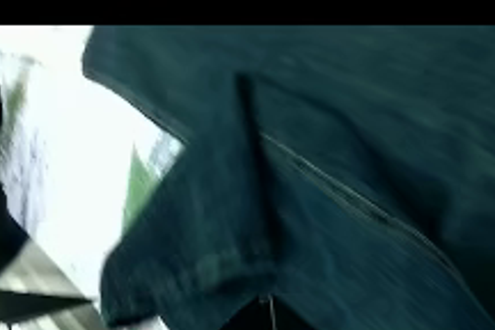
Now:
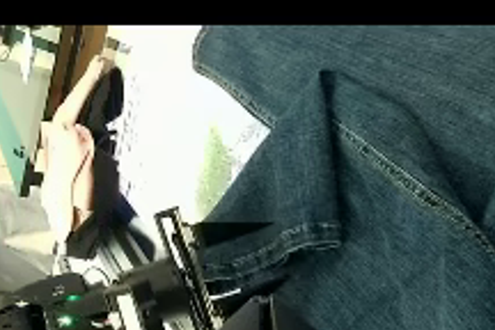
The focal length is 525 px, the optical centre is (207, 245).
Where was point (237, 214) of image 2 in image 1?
[151, 241]
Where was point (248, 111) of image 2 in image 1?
[155, 123]
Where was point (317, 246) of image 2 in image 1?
[250, 270]
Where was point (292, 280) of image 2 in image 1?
[224, 311]
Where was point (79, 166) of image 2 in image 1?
out of view
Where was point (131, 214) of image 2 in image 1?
[25, 241]
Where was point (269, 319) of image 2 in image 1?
on the gripper
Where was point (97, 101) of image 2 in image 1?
out of view
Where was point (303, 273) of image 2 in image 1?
[237, 302]
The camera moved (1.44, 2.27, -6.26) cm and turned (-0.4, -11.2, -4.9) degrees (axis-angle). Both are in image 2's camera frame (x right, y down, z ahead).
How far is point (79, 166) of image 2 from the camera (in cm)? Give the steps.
In image 1: out of view, so can't triangulate
Estimated depth ≈ 87.8 cm
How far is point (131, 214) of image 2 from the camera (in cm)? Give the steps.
In image 1: (25, 241)
Lens distortion: small
Without the rotation = (25, 241) rotated by (0.4, 11.2, 4.9) degrees = (135, 227)
Shift in y = 227 - 214 = 13 px
Pixels from centre = 227 - 245 = -18 px
Depth = (focal length * move down - pixels from centre * move ahead) / shift = (525 * 2.27 - (-18) * (-6.26)) / 13 = (1191.75 - 112.68) / 13 = 1079.07 / 13 = 83.0 cm
